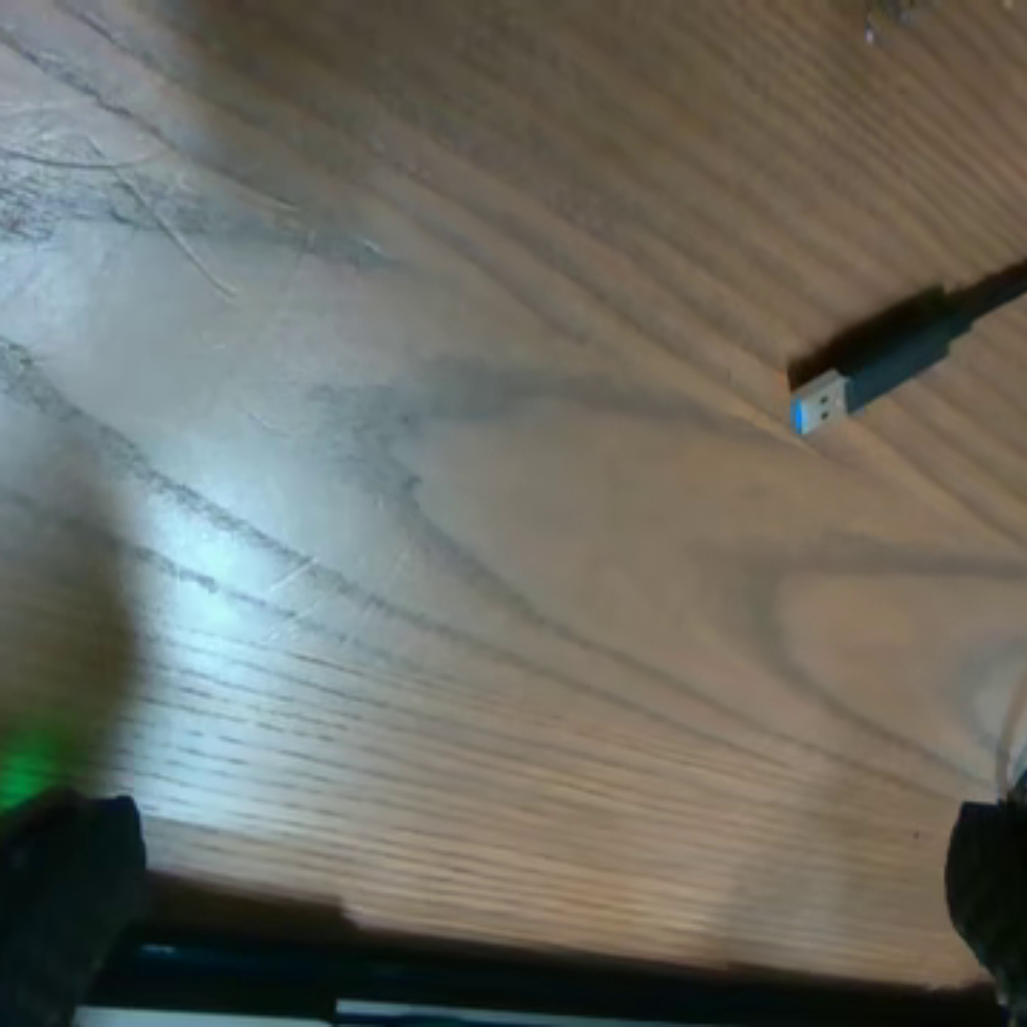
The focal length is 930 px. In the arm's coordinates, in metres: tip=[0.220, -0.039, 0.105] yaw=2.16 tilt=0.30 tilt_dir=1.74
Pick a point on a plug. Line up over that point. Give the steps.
Plug: pixel (880, 375)
Spot straight below the gripper: (394, 380)
Error right in the picture ≈ 0.111 m
Error up in the picture ≈ -0.010 m
Picture right, in the arm's axes = (cos(yaw), sin(yaw)) = (cos(2.16), sin(2.16)) = (-0.556, 0.831)
Picture up, in the arm's axes = (-sin(yaw), cos(yaw)) = (-0.831, -0.556)
Move = error right * picture right + error up * picture up = 0.111 * (-0.556, 0.831) + (-0.010) * (-0.831, -0.556) = (-0.053, 0.098) m
Target = tip + move = (0.220, -0.039) + (-0.053, 0.098) = (0.167, 0.059) m
Length of the move = sqrt((-0.053)^2 + 0.098^2) = 0.111 m
Lined up to begin with (within 0.02 m)? 0.111 >= 0.02, so no
